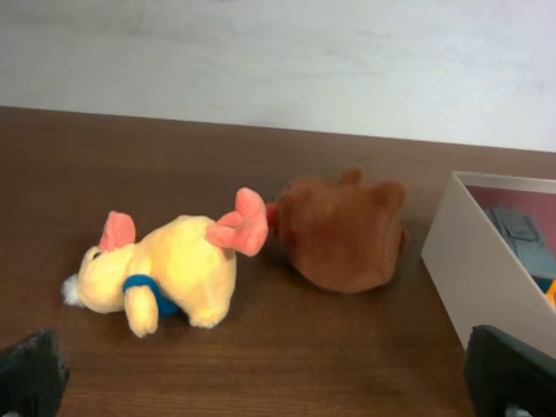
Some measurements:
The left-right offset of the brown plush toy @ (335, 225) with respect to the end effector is 51 millimetres right.
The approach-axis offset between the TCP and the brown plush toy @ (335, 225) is 215 millimetres.
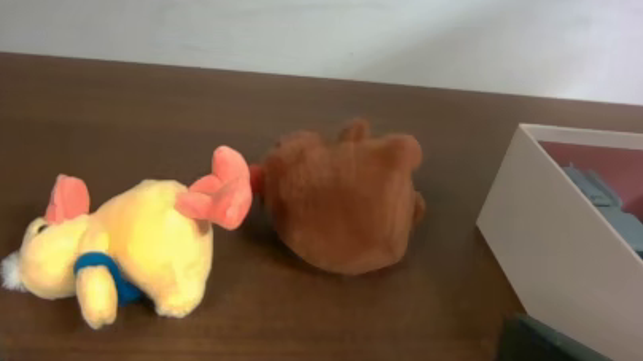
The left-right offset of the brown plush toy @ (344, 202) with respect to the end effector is 57 millimetres right.
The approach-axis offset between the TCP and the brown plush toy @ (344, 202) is 210 millimetres.
